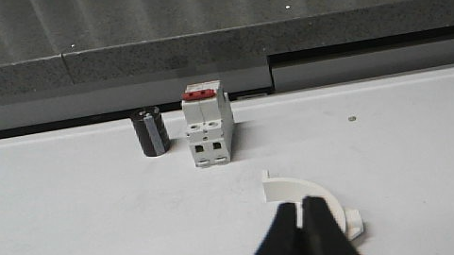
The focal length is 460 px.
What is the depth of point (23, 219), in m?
0.433
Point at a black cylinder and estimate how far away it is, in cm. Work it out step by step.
Location: (147, 122)
Endpoints: (142, 107), (159, 155)
Size in the image = √((159 − 142)² + (155 − 107)²) = 51 px
Actual size ≈ 5.4 cm
Depth = focal length × actual size / size in the image = 460 × 5.4 / 51 = 48.7 cm
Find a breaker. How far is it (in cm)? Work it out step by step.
Location: (207, 106)
Endpoints: (202, 83), (215, 163)
Size in the image = √((215 − 202)² + (163 − 83)²) = 81 px
Actual size ≈ 8.1 cm
Depth = focal length × actual size / size in the image = 460 × 8.1 / 81 = 46.0 cm
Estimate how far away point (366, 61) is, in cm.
57.5
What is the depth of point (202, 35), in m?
0.532
